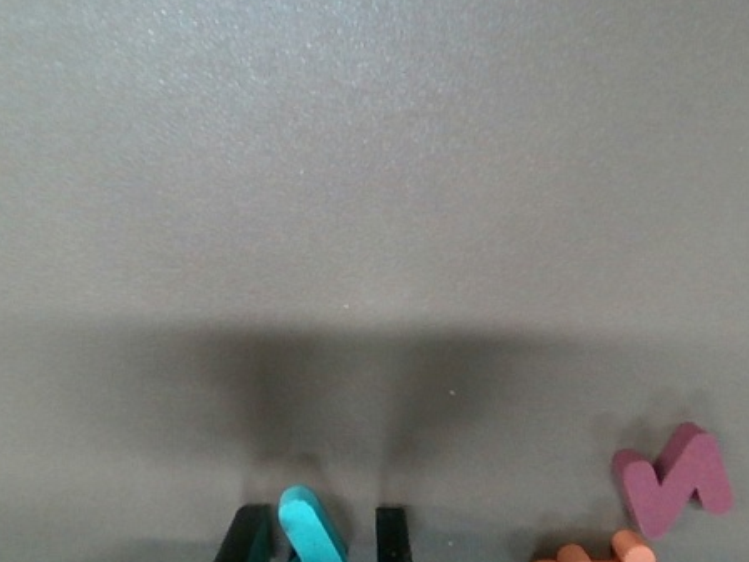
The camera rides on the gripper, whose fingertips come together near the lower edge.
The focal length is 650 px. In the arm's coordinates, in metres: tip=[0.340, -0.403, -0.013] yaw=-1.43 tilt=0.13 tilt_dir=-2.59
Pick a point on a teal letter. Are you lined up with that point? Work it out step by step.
Teal letter: pixel (309, 544)
Where the gripper would land: (320, 545)
Offset right in the image ≈ -0.002 m
Offset up in the image ≈ 0.007 m
Image right, in the arm's axes = (cos(yaw), sin(yaw)) = (cos(-1.43), sin(-1.43)) = (0.140, -0.990)
Image up, in the arm's axes = (-sin(yaw), cos(yaw)) = (0.990, 0.140)
Move = offset right * image right + offset up * image up = -0.002 * (0.140, -0.990) + 0.007 * (0.990, 0.140) = (0.007, 0.003) m
New position = tip + move = (0.340, -0.403) + (0.007, 0.003) = (0.347, -0.400) m
Length of the move = sqrt(0.007^2 + 0.003^2) = 0.008 m
Lined up (within 0.02 m)? 0.008 < 0.02, so yes
